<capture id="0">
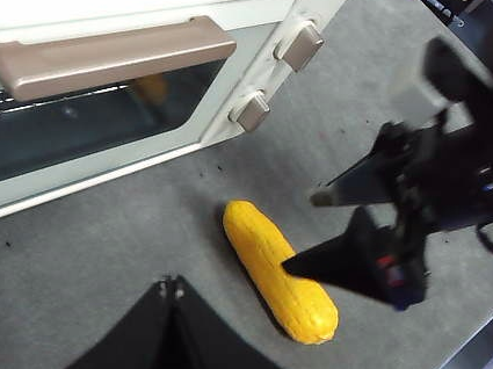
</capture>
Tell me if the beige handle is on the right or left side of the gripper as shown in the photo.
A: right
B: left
B
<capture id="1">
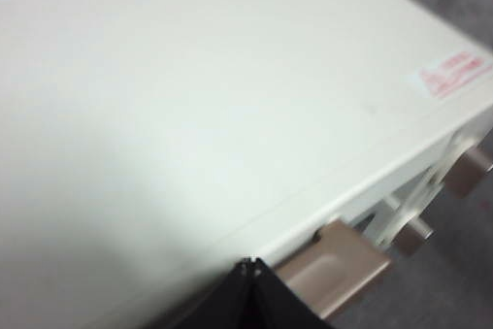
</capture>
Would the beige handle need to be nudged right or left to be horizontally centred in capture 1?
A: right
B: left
B
